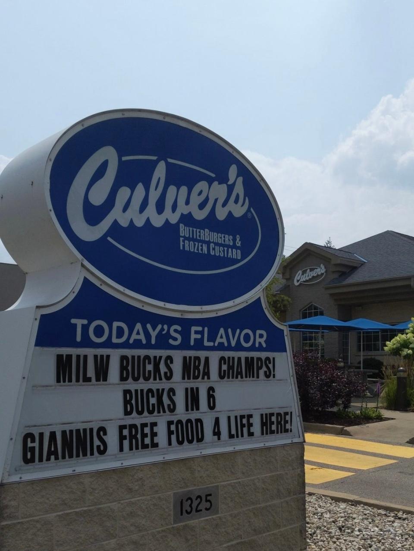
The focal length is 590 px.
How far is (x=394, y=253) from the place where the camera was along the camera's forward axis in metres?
29.3

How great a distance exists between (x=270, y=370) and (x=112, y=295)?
1.74m

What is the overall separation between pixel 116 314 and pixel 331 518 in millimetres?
3808

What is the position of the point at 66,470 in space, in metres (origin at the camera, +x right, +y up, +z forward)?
(-0.86, -1.18, 3.58)

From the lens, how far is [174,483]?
4.18 m

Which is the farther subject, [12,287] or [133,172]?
[12,287]

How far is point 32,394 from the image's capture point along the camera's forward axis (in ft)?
11.6

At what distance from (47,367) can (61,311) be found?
37 cm

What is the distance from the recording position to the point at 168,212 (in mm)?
4516

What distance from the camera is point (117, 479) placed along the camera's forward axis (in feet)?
12.6

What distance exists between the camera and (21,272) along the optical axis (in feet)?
103

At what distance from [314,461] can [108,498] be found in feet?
22.4

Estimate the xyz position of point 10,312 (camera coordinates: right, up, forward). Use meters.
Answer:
(-1.27, -0.24, 3.81)

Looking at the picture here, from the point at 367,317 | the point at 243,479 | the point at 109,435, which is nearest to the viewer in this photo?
the point at 109,435

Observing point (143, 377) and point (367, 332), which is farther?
point (367, 332)

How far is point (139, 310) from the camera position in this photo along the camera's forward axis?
420 centimetres

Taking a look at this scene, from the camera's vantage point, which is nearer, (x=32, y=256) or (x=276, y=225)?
(x=32, y=256)

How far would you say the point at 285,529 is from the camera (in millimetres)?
4922

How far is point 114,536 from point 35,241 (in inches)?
79.5

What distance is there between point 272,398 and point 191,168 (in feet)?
6.79

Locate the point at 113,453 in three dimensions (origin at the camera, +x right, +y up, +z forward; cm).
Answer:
(-61, -116, 384)

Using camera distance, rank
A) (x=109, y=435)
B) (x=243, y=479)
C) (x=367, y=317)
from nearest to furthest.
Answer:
(x=109, y=435), (x=243, y=479), (x=367, y=317)

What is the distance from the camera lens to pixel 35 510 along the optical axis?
3.41 m
